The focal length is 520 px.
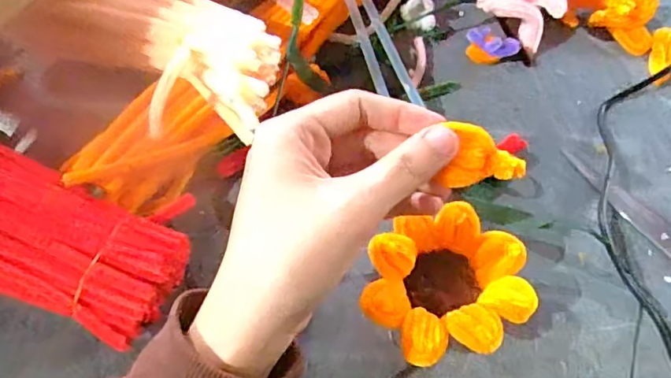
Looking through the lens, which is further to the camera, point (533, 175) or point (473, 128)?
point (533, 175)

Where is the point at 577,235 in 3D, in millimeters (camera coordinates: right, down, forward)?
(147, 28, 317)

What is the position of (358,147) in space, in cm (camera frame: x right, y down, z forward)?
(1.1, -1.9, 24.1)

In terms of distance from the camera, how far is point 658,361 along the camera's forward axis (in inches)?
10.87

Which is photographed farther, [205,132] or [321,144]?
[205,132]

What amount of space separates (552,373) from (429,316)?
0.239 feet

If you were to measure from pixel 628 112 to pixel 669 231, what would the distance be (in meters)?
0.100

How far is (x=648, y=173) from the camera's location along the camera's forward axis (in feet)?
1.135

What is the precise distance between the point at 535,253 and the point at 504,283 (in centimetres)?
4.9

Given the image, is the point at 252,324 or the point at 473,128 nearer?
the point at 252,324

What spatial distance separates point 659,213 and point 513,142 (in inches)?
3.87

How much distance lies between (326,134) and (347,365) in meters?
0.127

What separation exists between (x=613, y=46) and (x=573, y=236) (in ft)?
0.609

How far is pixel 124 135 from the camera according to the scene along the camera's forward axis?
30.4cm

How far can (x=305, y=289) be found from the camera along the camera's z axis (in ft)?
0.649

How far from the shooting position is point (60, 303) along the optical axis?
261 mm

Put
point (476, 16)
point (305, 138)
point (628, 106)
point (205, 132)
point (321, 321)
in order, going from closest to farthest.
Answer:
point (305, 138) → point (321, 321) → point (205, 132) → point (628, 106) → point (476, 16)

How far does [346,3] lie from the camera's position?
15.26 inches

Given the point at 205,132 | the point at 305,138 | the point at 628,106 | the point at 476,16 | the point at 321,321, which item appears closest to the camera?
the point at 305,138

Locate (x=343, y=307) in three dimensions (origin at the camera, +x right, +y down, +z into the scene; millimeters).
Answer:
(5, 66, 292)

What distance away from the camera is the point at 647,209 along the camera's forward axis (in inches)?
12.97

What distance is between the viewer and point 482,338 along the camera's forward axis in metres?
0.257

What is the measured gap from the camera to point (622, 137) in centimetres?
36.1
